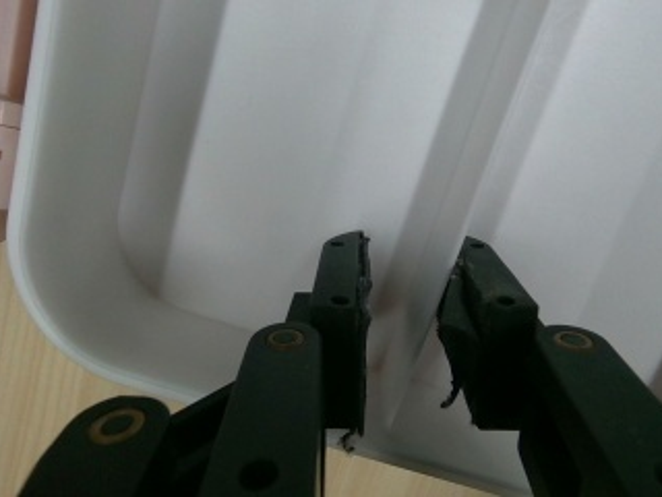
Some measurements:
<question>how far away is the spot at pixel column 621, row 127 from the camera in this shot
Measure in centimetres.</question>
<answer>12.2</answer>
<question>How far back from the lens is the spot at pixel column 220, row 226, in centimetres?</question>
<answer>14.6</answer>
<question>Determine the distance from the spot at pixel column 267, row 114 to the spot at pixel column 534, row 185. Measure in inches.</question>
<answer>3.2</answer>
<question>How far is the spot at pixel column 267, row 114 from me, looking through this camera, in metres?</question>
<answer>0.133</answer>
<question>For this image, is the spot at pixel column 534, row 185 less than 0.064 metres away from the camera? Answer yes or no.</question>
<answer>No.</answer>
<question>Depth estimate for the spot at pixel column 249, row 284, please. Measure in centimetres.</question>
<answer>15.0</answer>
